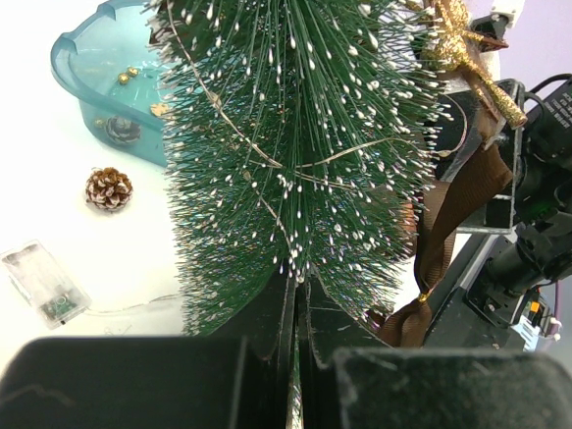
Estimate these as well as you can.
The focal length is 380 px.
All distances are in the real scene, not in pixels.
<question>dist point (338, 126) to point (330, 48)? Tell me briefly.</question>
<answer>roughly 2.1 cm</answer>
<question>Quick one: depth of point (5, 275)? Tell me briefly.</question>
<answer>Close to 32.5 cm.</answer>
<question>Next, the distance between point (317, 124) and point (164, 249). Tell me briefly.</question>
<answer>My estimate is 32.3 cm.</answer>
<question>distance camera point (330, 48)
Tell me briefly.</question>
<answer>The depth is 10.3 cm.</answer>
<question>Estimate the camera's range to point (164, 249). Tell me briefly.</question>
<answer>Maybe 39.8 cm.</answer>
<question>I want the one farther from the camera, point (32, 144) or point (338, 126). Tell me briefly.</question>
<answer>That would be point (32, 144).</answer>
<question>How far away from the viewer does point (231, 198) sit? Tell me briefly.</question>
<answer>That's 12.6 cm.</answer>
